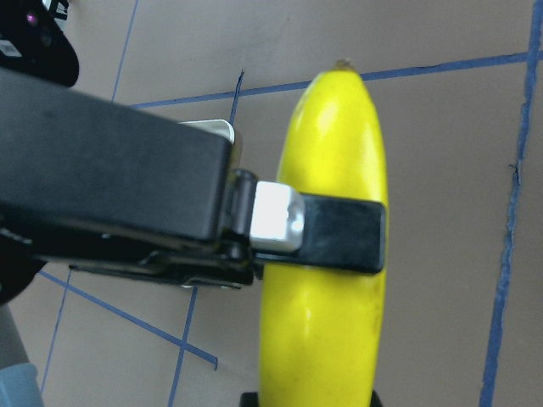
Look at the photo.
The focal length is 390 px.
| foreground pick, point (168, 183) vs point (478, 266) | Point (168, 183). |
| point (344, 203) or point (13, 209) in front | Point (13, 209). |
| depth reading for point (353, 63) | 0.50 m. |
| estimated depth of point (42, 131) | 0.08 m. |
